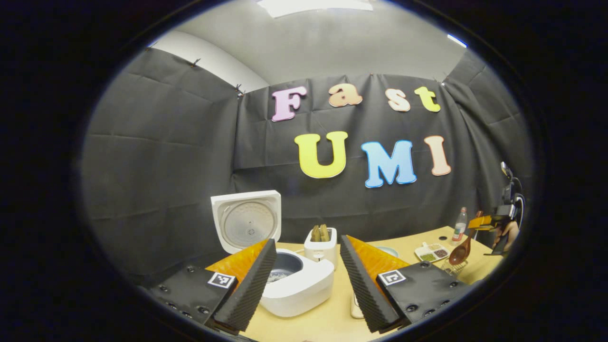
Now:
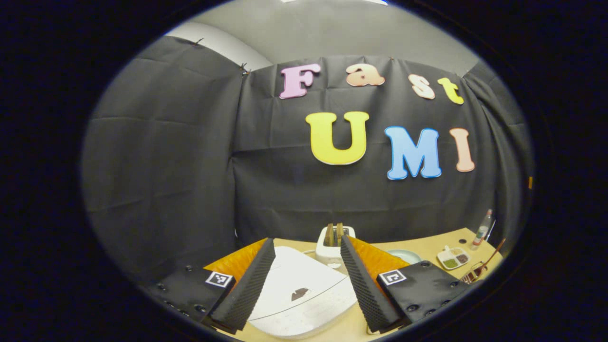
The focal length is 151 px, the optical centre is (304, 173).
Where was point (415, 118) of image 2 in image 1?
[390, 131]
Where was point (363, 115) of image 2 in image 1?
[342, 134]
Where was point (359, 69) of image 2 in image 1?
[340, 89]
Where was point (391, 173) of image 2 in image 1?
[368, 182]
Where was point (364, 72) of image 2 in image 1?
[344, 92]
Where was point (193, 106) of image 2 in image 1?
[197, 129]
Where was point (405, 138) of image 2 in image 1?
[380, 152]
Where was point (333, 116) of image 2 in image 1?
[317, 136]
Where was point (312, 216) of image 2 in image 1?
[304, 222]
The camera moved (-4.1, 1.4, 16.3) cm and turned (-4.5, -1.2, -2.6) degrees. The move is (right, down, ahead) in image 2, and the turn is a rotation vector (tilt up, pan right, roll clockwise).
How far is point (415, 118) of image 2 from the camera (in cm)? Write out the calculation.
Same point in image 1: (390, 131)
Lens distortion: too large to triangulate
Depth by eye ≈ 62.5 cm
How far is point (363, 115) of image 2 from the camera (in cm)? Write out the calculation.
Same point in image 1: (342, 134)
Lens distortion: too large to triangulate
Depth by eye ≈ 72.9 cm
